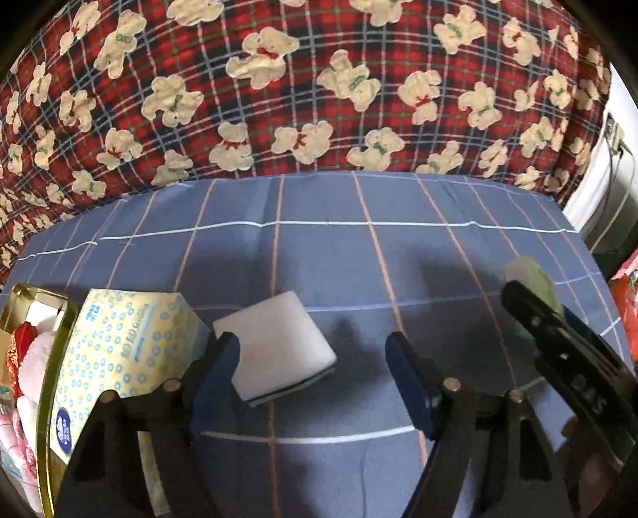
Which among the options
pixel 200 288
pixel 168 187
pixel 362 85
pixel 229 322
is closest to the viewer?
pixel 229 322

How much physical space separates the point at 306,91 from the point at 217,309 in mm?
240

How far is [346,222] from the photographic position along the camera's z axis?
236 mm

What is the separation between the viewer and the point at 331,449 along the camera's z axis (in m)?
0.115

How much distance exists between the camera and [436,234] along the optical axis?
0.226m

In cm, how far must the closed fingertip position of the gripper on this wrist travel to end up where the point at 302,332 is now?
0.5

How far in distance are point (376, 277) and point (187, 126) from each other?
266mm

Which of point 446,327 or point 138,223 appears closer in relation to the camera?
point 446,327

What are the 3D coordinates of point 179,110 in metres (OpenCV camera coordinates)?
(-0.149, -0.183, 0.199)

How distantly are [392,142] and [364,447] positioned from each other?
1.073ft

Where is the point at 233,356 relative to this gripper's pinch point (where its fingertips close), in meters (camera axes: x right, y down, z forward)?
(-0.034, 0.001, -0.034)

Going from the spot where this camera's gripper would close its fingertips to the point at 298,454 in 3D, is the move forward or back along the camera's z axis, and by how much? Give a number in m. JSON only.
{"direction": "back", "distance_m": 0.018}

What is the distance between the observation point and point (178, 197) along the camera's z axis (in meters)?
0.266

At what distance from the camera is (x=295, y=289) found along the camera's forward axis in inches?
7.36

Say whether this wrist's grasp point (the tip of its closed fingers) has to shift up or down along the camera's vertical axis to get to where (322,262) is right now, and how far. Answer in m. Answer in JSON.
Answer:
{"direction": "up", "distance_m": 0.043}

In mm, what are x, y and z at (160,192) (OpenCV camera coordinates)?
(-208, -110, 274)

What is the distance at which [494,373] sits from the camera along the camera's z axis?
134 mm

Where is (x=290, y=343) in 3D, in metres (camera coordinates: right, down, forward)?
(-0.012, 0.038, 0.128)

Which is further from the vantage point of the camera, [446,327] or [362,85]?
[362,85]

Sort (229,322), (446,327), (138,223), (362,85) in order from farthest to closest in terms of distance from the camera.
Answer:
(138,223)
(362,85)
(446,327)
(229,322)

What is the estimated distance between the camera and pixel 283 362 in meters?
0.123

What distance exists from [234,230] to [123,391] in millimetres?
180

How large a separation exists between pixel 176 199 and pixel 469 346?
0.345m

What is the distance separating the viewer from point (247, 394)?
4.52 inches

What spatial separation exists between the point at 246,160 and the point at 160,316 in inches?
9.49

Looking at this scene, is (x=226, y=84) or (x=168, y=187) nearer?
(x=226, y=84)

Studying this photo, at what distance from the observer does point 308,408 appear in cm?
13.1
